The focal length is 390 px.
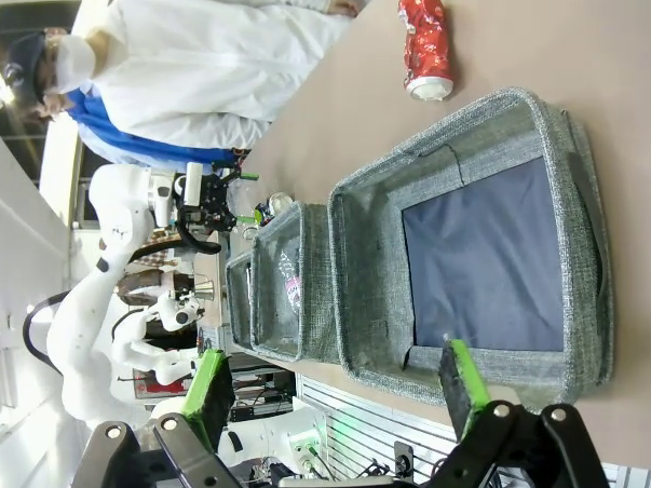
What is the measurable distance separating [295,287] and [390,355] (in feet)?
0.949

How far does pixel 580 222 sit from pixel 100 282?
2.535 ft

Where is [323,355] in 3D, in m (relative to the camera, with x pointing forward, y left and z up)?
(0.500, 0.003, -0.147)

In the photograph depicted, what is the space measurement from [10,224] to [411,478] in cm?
382.7

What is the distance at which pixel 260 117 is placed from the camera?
1014 millimetres

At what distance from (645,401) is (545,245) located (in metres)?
0.151

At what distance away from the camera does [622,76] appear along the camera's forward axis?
0.212 m

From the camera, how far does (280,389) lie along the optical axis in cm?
260.7

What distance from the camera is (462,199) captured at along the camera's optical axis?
1.202 feet

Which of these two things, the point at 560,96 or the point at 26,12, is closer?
the point at 560,96

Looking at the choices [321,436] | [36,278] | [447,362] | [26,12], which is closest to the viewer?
[447,362]

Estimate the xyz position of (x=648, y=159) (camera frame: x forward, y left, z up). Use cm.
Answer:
(20.3, -22.8, 6.1)

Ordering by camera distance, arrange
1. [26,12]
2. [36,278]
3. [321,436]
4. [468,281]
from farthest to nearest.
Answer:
1. [36,278]
2. [26,12]
3. [321,436]
4. [468,281]

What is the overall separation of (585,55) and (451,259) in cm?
23.7

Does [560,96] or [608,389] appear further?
[560,96]

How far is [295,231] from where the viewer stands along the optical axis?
68.5 centimetres

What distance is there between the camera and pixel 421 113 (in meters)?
0.436

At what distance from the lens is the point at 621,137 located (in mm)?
222

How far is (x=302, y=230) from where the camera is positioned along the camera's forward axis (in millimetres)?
501

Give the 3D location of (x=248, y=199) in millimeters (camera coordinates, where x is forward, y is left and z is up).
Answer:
(1137, 227, 133)

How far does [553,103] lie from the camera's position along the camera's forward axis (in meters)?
0.276

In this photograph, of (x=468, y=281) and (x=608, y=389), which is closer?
(x=608, y=389)

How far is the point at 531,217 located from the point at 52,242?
5.330 m
